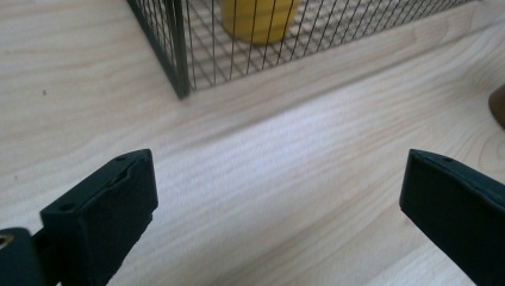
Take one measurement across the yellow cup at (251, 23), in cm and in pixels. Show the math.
Actual size: about 5.4 cm
Opposite edges: (223, 23), (291, 23)
Size in pixels = 291 - 223 = 68 px
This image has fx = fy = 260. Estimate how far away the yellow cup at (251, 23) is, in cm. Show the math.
Depth = focal length * actual size / size in pixels = 260 * 5.4 / 68 = 20.6 cm
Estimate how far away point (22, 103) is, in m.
0.159
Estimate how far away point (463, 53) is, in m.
0.241
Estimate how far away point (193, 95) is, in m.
0.178
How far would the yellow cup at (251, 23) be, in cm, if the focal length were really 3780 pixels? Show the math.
Depth = focal length * actual size / size in pixels = 3780 * 5.4 / 68 = 300.2 cm
